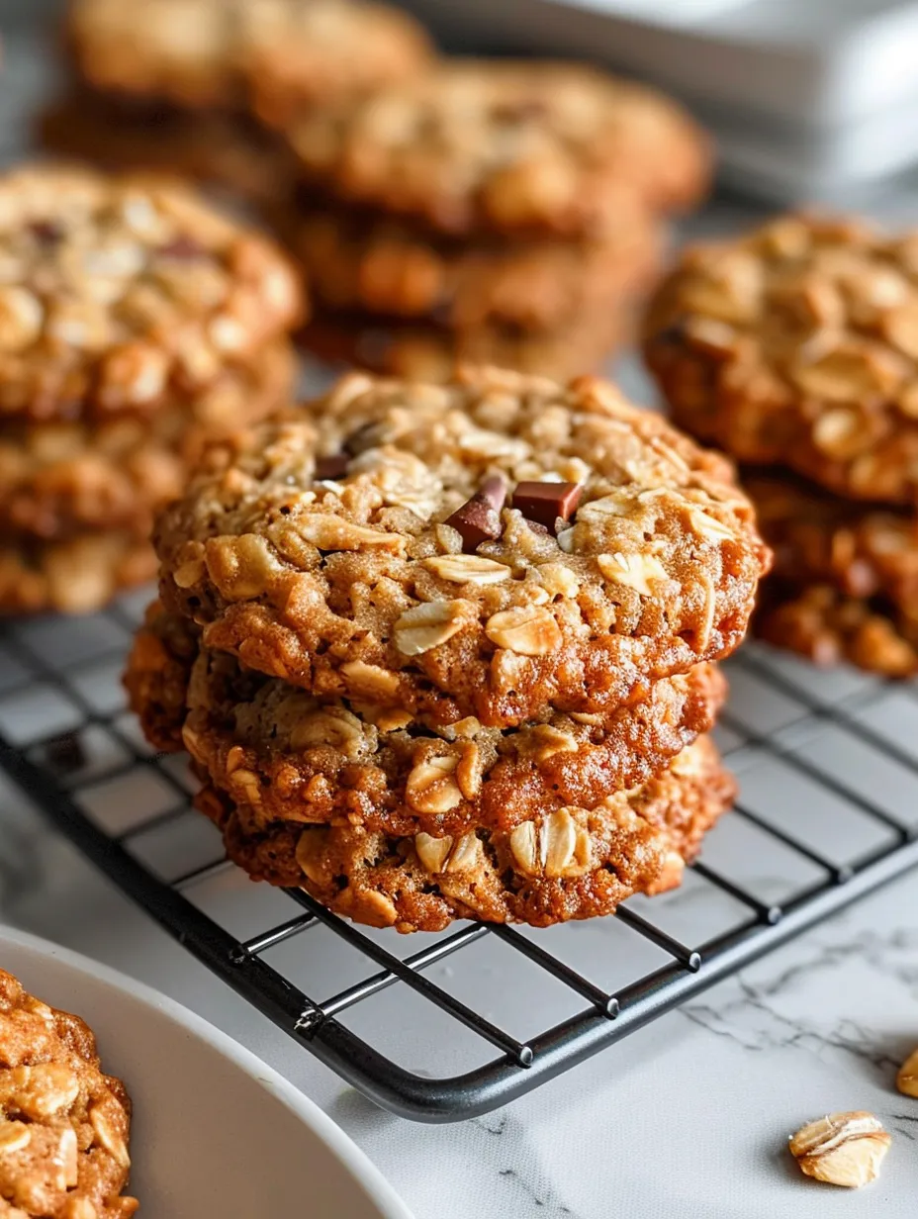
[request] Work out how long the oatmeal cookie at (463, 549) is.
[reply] 75 mm
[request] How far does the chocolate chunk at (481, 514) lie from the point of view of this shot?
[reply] 292 mm
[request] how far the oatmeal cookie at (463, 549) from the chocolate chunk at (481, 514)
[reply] 5 mm
